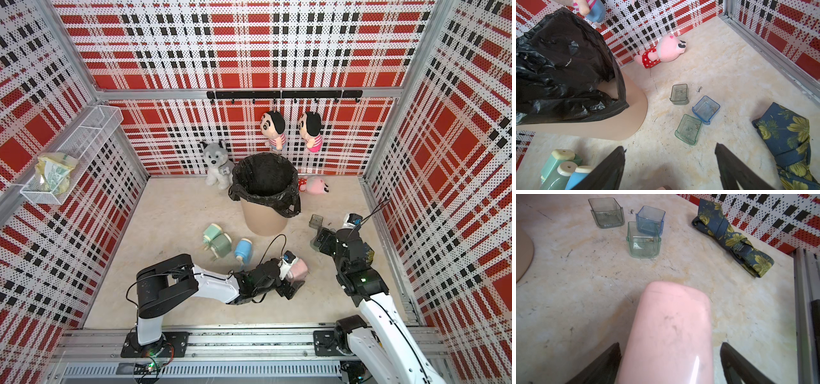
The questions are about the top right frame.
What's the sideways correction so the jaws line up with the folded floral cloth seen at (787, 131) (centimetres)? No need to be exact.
21 centimetres to the right
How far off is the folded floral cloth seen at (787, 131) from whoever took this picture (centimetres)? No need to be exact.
19 centimetres
